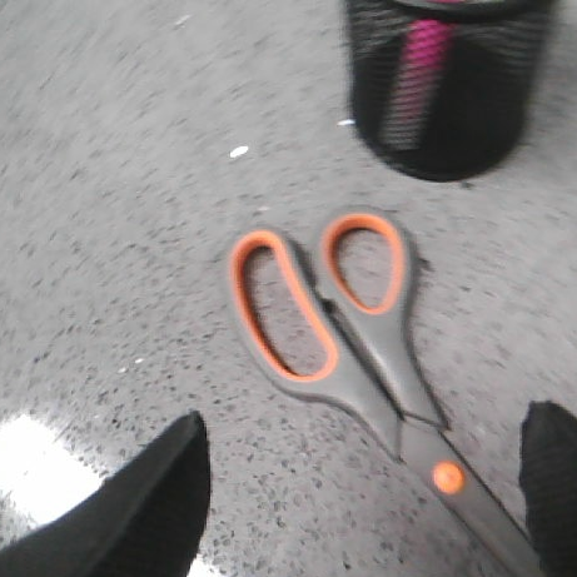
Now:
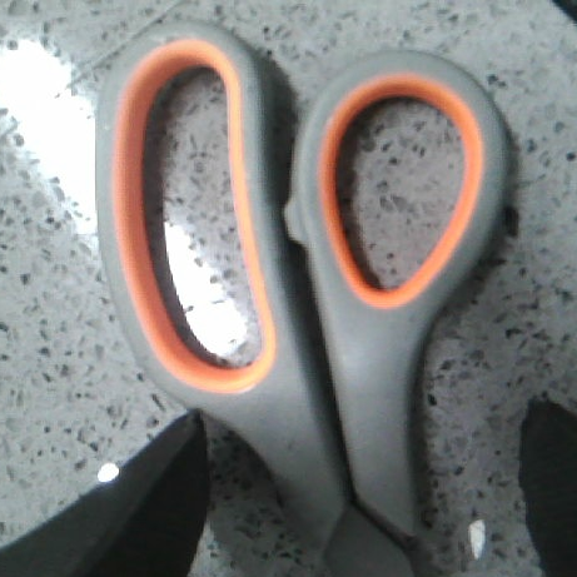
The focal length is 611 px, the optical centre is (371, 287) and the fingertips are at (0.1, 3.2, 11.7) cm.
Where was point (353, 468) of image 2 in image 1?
[396, 398]
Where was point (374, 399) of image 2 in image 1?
[394, 362]
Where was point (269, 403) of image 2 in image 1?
[341, 377]
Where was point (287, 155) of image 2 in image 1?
[309, 270]
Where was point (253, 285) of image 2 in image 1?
[315, 326]
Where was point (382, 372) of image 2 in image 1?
[391, 346]
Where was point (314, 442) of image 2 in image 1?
[370, 389]
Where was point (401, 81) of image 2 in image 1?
[350, 219]
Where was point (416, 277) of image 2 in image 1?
[387, 298]
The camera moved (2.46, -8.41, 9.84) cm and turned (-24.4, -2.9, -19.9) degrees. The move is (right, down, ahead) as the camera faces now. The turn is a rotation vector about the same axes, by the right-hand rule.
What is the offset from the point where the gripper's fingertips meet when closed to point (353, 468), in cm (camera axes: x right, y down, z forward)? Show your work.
Same point in image 1: (396, 398)
Lens distortion: small
Without the rotation = (396, 398) rotated by (24.4, 2.9, 19.9) degrees = (433, 146)
Parallax in y = 146 − 468 = -322 px
Pixels from centre = 146 − 287 = -141 px
Depth = (focal length × move down − pixels from centre × move ahead) ÷ parallax = (611 × (-8.41) − (-141) × 9.84) ÷ (-322) = (-5138.51 − (-1387.44)) ÷ (-322) = -3751.07 ÷ (-322) = 11.6 cm
Right of the camera = (x − centre x) × depth ÷ focal length = (353 − 371) × 11.6 ÷ 611 = -0.3 cm
Down from the camera = (y − centre y) × depth ÷ focal length = (468 − 287) × 11.6 ÷ 611 = 3.4 cm
From the fingertips = (right, down, depth) − fingertips = (-0.3, 3.4, 11.6) − (0.1, 3.2, 11.7) = (-0.4, 0.2, -0.1) cm
Would closing now pinch that exact spot? yes
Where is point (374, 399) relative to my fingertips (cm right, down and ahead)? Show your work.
Same point in image 1: (394, 362)
Lens distortion: small
Without the rotation = (394, 362) rotated by (24.4, 2.9, 19.9) degrees = (445, 110)
Parallax in y = 110 − 399 = -289 px
Pixels from centre = 110 − 287 = -177 px
Depth = (focal length × move down − pixels from centre × move ahead) ÷ parallax = (611 × (-8.41) − (-177) × 9.84) ÷ (-289) = (-5138.51 − (-1741.68)) ÷ (-289) = -3396.83 ÷ (-289) = 11.8 cm
Right of the camera = (x − centre x) × depth ÷ focal length = (374 − 371) × 11.8 ÷ 611 = 0.1 cm
Down from the camera = (y − centre y) × depth ÷ focal length = (399 − 287) × 11.8 ÷ 611 = 2.2 cm
From the fingertips = (right, down, depth) − fingertips = (0.1, 2.2, 11.8) − (0.1, 3.2, 11.7) = (0.0, -1.0, 0.1) cm
Would closing now pinch that exact spot? yes
